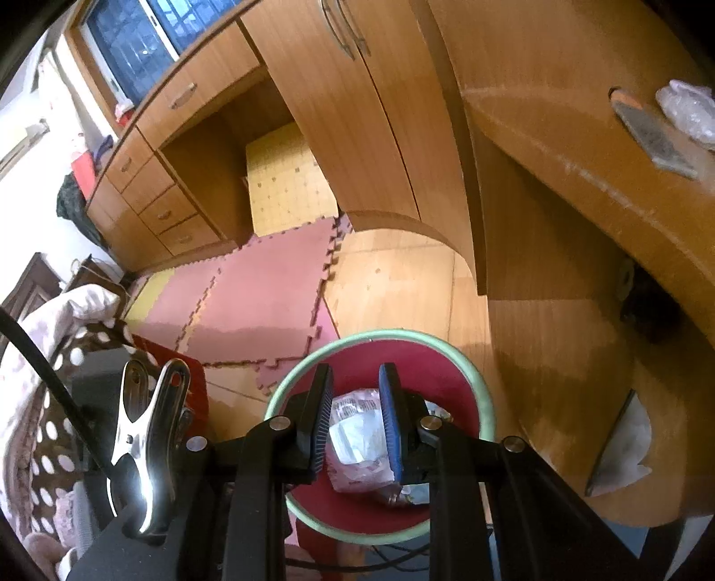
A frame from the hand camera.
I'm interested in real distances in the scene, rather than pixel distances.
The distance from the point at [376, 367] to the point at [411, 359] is six centimetres.
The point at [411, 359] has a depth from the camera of thirty-three centimetres.
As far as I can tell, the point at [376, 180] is sixty-four centimetres from the camera.
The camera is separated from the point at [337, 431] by thirty-three centimetres.
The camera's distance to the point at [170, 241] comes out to one hundred twenty centimetres.
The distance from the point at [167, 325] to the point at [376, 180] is one hundred eleven centimetres.
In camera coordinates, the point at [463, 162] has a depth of twenty-eight centimetres.
